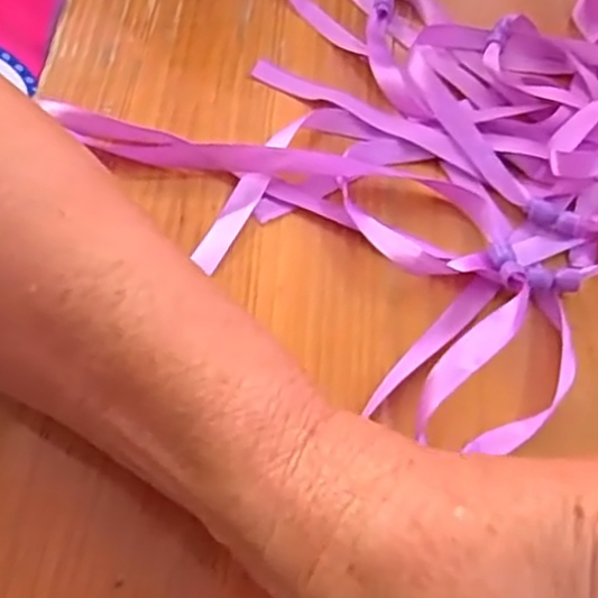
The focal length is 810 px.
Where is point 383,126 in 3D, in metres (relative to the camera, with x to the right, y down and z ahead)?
(0.033, -0.067, 0.307)

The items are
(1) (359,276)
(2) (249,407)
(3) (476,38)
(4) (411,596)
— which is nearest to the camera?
(4) (411,596)

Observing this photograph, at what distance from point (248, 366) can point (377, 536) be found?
5.2 centimetres

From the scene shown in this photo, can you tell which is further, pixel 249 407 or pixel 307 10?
pixel 307 10

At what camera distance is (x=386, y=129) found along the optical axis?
0.306 m

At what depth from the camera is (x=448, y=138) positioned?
30.4 cm

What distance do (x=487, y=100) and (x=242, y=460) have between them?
19.9cm

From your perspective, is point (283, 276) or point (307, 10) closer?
point (283, 276)

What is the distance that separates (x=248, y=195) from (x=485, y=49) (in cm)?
12.1

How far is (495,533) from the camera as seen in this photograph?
15.4 cm

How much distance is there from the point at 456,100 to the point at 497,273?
8.3 centimetres

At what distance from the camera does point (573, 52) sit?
0.326 metres

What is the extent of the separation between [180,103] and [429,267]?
4.83 inches

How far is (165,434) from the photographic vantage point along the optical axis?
0.649 ft

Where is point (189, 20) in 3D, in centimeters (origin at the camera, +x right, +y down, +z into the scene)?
(-4.8, -12.2, 34.8)

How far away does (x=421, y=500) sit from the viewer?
16.3 cm

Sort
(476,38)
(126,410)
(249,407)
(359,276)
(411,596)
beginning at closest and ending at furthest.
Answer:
(411,596)
(249,407)
(126,410)
(359,276)
(476,38)

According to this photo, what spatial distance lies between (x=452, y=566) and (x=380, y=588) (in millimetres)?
14

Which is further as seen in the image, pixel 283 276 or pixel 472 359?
pixel 283 276

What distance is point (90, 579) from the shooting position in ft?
0.778

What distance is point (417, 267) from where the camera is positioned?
0.265m

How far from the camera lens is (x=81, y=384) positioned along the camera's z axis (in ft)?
0.703

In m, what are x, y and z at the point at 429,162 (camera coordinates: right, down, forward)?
(0.050, -0.052, 0.301)
